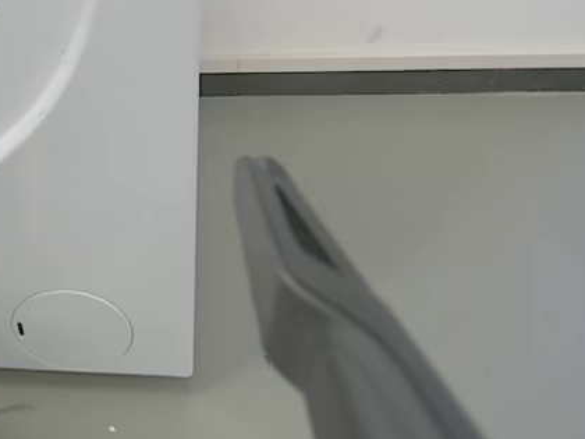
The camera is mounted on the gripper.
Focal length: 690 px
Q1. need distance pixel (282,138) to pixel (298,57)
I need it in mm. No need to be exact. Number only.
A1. 150

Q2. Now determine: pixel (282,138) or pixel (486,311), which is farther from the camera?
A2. pixel (282,138)

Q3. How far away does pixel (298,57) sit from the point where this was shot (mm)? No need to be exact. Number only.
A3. 1124

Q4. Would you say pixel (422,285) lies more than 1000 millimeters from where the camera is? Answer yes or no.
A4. No

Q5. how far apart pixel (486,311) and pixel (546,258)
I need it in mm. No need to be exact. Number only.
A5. 125

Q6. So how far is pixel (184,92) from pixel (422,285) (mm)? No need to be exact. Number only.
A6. 466

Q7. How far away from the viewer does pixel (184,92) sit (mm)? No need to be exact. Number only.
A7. 476

